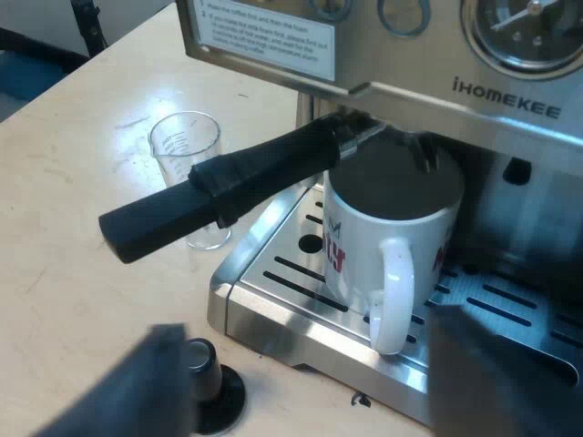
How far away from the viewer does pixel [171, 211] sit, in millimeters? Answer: 246 millimeters.
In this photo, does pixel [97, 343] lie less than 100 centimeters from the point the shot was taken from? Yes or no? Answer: Yes.
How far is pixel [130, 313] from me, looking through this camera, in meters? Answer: 0.438 meters.
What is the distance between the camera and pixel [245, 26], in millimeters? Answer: 240 millimeters.
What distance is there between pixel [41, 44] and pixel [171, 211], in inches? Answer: 78.4 inches.
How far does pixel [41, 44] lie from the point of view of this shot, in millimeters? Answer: 1940 millimeters.
